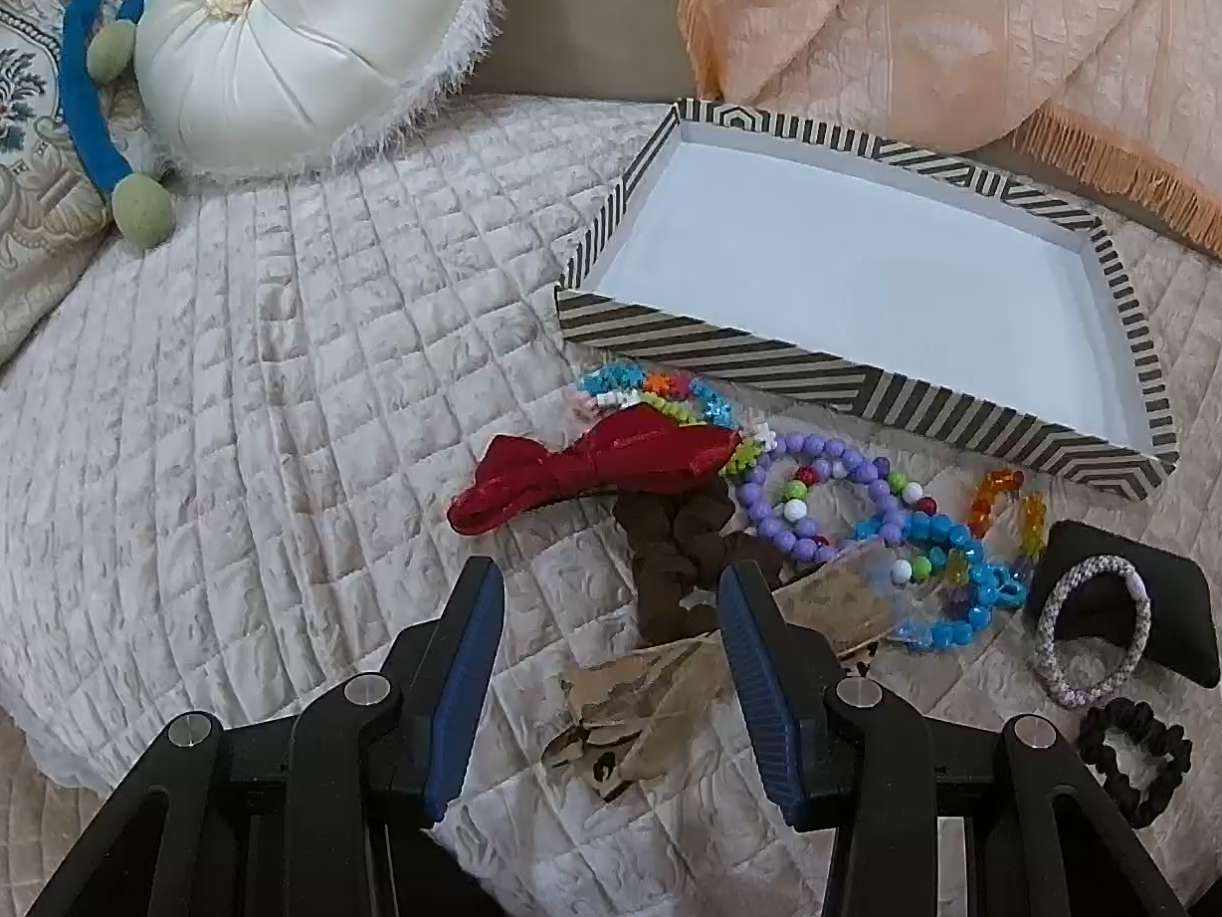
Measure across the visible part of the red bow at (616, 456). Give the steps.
Real size ≈ 10.2 cm
Opposite edges: (467, 488), (737, 432)
Size in pixels = √((737 − 467)² + (488 − 432)²) = 276 px
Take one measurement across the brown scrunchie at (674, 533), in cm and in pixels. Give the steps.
Real size ≈ 5.1 cm
Opposite edges: (633, 570), (766, 541)
Size in pixels = √((766 − 633)² + (570 − 541)²) = 136 px
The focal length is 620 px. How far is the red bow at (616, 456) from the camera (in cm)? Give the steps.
Depth = focal length × real size ÷ size in pixels = 620 × 10.2 ÷ 276 = 22.9 cm
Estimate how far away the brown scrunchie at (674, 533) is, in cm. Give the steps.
Depth = focal length × real size ÷ size in pixels = 620 × 5.1 ÷ 136 = 23.2 cm
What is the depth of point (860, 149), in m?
0.375
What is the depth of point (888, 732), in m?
0.068
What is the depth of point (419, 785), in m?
0.064
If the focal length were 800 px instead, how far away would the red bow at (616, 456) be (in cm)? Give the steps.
Depth = focal length × real size ÷ size in pixels = 800 × 10.2 ÷ 276 = 29.6 cm
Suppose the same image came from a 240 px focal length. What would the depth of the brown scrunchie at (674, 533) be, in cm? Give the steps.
Depth = focal length × real size ÷ size in pixels = 240 × 5.1 ÷ 136 = 9.0 cm
